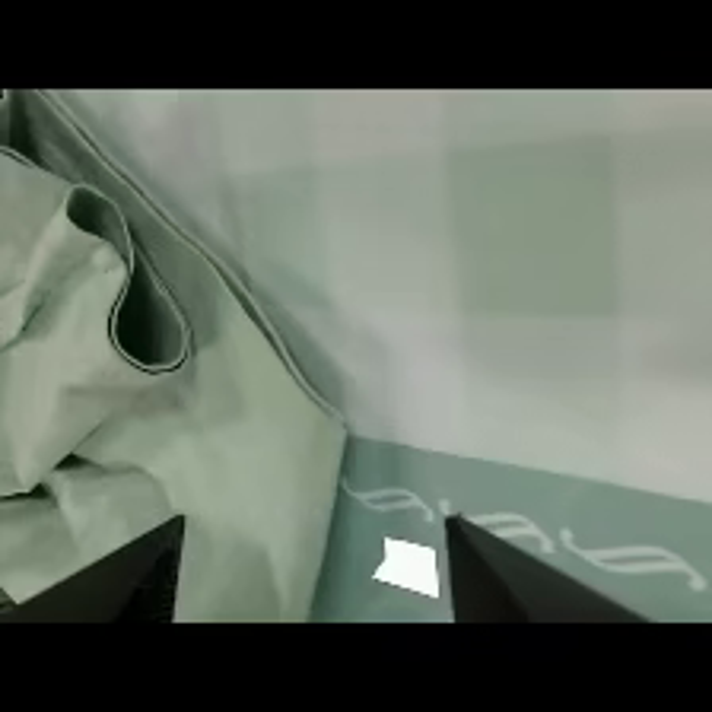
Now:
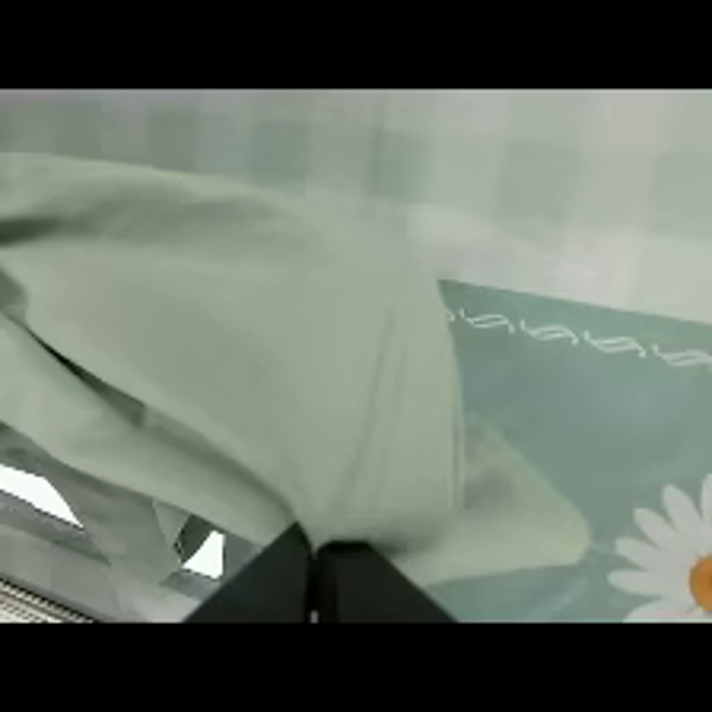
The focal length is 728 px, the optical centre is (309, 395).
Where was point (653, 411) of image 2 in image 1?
out of view
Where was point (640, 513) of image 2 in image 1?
out of view
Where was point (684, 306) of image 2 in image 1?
out of view
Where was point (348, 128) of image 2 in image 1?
[207, 186]
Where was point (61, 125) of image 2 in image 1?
out of view
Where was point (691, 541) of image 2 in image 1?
out of view
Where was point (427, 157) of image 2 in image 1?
[333, 216]
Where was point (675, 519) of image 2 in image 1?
out of view
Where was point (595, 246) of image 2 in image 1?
[702, 369]
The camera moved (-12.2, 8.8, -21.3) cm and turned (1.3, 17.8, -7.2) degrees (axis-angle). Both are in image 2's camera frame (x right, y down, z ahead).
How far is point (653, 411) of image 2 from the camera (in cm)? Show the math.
Same point in image 1: out of view, so can't triangulate
Depth ≈ 40.1 cm
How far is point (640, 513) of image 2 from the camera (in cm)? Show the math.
Same point in image 1: out of view, so can't triangulate
Depth ≈ 41.5 cm
